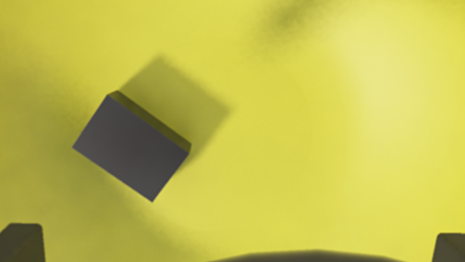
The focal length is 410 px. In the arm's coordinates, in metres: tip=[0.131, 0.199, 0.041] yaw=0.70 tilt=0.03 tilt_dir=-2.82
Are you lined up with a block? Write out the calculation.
Block: pixel (132, 145)
Where the gripper would land: (229, 175)
Error right in the image ≈ -0.035 m
Error up in the image ≈ 0.015 m
Image right, in the arm's axes = (cos(yaw), sin(yaw)) = (cos(0.70), sin(0.70)) = (0.765, 0.644)
Image up, in the arm's axes = (-sin(yaw), cos(yaw)) = (-0.644, 0.765)
Move = error right × image right + error up × image up = -0.035 × (0.765, 0.644) + 0.015 × (-0.644, 0.765) = (-0.036, -0.011) m
New position = tip + move = (0.131, 0.199) + (-0.036, -0.011) = (0.095, 0.188) m
Distance to move = √((-0.036)² + (-0.011)²) = 0.038 m
Lined up (within 0.02 m)? 0.038 ≥ 0.02, so no
